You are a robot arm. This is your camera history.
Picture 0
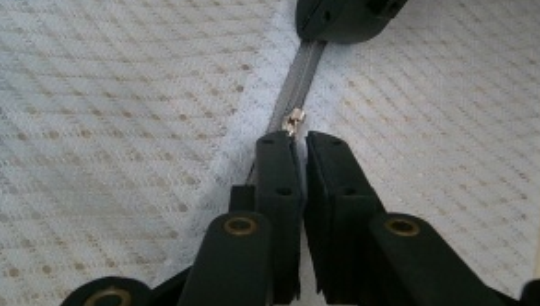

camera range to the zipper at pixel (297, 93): 0.12 metres
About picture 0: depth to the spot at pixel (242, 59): 0.12 metres
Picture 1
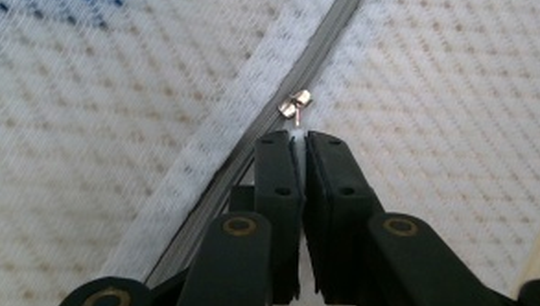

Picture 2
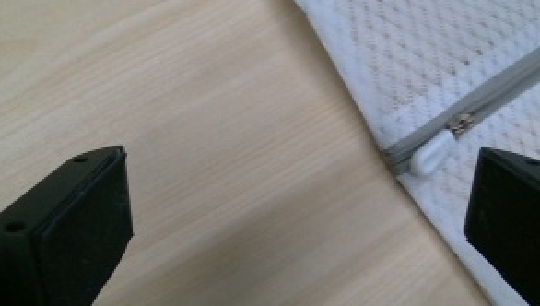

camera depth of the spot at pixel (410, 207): 0.16 metres
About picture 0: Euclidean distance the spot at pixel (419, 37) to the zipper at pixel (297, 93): 0.05 metres
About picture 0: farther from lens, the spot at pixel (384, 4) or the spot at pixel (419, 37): the spot at pixel (419, 37)
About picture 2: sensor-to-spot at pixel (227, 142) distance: 0.16 metres
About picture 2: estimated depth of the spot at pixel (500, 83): 0.18 metres
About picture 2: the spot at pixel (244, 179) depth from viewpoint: 0.15 metres
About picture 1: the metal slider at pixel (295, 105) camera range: 0.12 metres
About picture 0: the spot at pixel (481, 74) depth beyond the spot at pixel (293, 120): 0.03 metres
